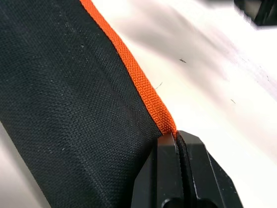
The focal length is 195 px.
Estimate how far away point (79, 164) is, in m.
0.071
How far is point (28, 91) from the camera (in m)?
0.074
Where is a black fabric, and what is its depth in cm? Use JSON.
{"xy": [64, 99], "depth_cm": 7.8}
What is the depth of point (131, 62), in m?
0.109
